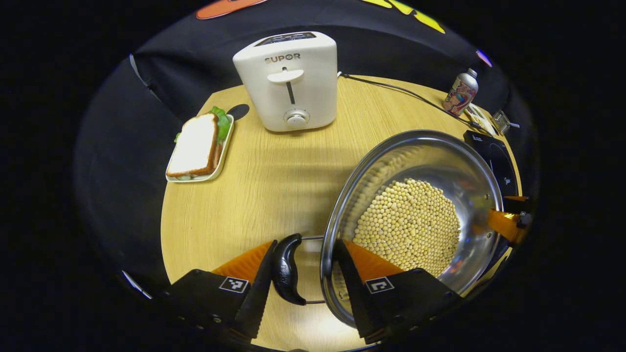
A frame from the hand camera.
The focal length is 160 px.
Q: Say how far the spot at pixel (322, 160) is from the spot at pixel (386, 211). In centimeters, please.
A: 11.2 centimeters.
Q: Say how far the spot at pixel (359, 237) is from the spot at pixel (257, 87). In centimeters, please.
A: 22.9 centimeters.
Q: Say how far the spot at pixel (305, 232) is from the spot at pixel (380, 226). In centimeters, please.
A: 9.0 centimeters.
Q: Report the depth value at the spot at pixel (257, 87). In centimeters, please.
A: 14.2 centimeters.
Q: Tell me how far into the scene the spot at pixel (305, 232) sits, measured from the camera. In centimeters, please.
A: 17.2 centimeters.
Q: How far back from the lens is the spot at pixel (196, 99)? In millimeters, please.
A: 377 millimeters.
